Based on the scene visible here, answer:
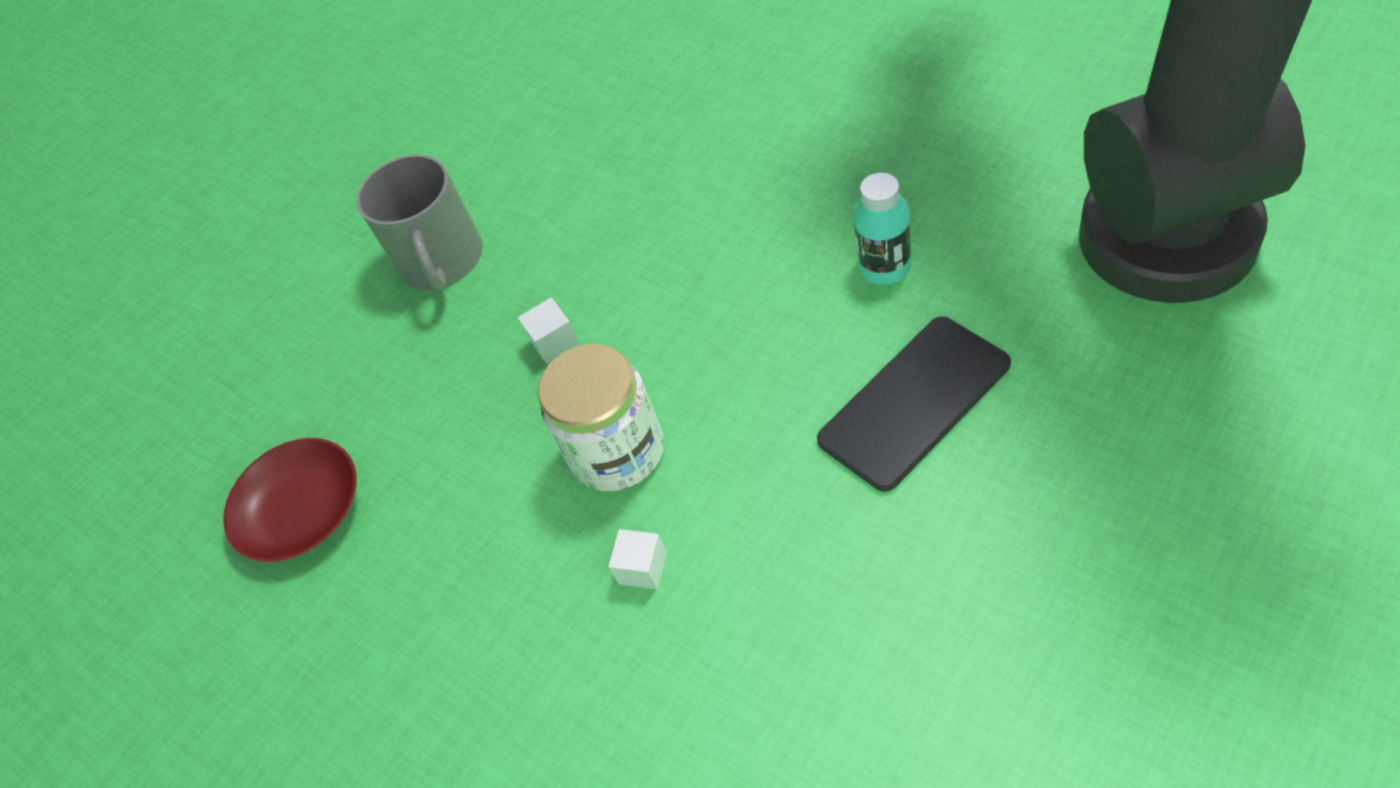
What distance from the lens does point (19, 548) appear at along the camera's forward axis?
0.950 metres

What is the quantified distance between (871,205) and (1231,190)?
262mm

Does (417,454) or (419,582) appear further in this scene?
(417,454)

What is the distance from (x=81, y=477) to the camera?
98.3 centimetres

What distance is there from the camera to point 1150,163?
0.776m

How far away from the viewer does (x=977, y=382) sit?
2.813 feet

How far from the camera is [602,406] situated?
2.610 feet

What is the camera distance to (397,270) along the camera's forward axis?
3.384 ft

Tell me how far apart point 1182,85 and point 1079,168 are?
0.778 ft

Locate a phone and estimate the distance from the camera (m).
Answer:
[913, 403], 0.857 m

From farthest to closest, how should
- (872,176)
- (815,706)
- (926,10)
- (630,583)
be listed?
(926,10), (872,176), (630,583), (815,706)

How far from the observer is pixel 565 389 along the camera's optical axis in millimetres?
811

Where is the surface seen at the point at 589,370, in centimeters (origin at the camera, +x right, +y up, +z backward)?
(-8.3, 1.8, -81.7)

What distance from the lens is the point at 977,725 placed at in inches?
28.33

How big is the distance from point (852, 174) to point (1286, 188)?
1.190ft

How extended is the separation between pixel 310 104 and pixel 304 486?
51.8cm

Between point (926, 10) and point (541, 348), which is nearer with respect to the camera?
point (541, 348)

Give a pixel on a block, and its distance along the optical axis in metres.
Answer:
(549, 330), 0.934 metres

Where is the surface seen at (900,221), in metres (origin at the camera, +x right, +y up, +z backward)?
(0.163, 0.140, -0.884)
